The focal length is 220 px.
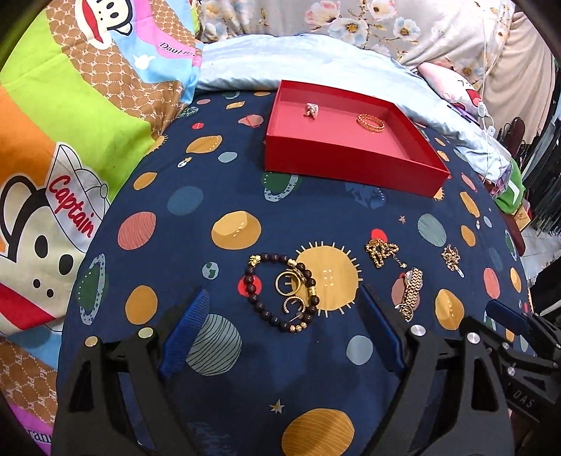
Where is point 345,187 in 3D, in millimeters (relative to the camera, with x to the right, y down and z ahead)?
(76, -48, 243)

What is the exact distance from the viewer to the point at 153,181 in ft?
0.748

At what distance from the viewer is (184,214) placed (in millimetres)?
202

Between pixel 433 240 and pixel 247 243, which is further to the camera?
pixel 433 240

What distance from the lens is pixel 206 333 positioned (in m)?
0.142

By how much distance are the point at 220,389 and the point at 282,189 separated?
19.9cm

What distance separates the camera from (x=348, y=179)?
245 mm

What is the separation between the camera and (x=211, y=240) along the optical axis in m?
0.189

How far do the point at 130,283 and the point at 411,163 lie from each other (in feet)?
1.044

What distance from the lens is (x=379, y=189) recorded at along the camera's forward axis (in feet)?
0.811

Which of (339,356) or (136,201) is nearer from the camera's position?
(339,356)

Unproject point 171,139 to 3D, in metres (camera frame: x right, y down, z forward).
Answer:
(-0.170, -0.137, 0.285)

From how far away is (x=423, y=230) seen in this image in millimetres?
221

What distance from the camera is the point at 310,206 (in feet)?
0.729

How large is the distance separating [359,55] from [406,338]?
1.204 metres

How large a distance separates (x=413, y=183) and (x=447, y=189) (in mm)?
114

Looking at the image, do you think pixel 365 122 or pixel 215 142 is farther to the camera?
pixel 365 122
